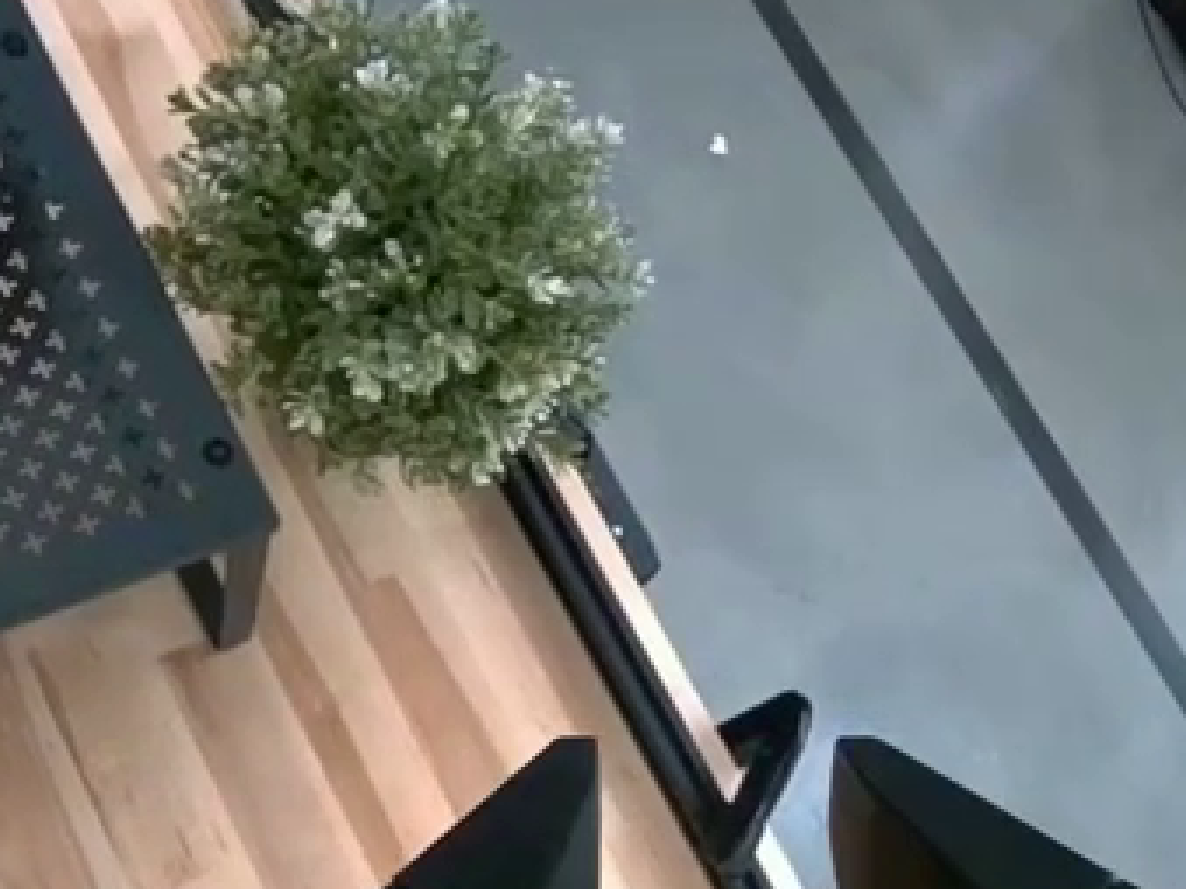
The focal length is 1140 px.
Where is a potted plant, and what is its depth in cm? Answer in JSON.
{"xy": [397, 236], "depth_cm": 40.9}
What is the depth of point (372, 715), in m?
0.519
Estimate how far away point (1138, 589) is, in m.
1.904
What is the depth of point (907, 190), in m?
2.054
